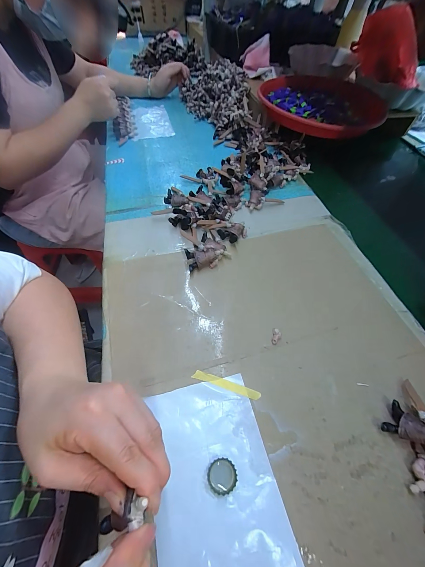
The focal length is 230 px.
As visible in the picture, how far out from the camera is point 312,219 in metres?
0.45

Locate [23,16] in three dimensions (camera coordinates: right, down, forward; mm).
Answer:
(-414, -585, 510)

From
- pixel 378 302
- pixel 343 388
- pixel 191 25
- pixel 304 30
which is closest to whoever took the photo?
pixel 343 388

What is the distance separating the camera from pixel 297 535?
0.697 ft

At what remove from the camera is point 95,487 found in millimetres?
159

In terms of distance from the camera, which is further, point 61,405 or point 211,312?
point 211,312

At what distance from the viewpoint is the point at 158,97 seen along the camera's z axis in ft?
2.49

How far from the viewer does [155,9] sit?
3.910 feet

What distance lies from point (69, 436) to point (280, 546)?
21.1 cm

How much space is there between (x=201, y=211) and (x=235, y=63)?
1.782 ft

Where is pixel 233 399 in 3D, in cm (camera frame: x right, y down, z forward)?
(2.5, 13.5, 27.1)

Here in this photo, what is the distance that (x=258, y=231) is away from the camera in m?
0.43

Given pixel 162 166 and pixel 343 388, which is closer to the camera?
pixel 343 388

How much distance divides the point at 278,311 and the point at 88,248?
0.65m

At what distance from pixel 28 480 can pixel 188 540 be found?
0.486ft

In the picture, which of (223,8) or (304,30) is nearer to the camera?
(304,30)

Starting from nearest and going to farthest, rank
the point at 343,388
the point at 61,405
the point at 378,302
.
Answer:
the point at 61,405 → the point at 343,388 → the point at 378,302

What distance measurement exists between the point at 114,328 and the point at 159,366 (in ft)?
0.28

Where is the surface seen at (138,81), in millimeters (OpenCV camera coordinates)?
(-238, -647, 746)

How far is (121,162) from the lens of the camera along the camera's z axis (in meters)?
0.56

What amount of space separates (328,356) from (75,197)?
0.72 meters

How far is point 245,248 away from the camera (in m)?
0.41

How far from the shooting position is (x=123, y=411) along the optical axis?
0.17 metres
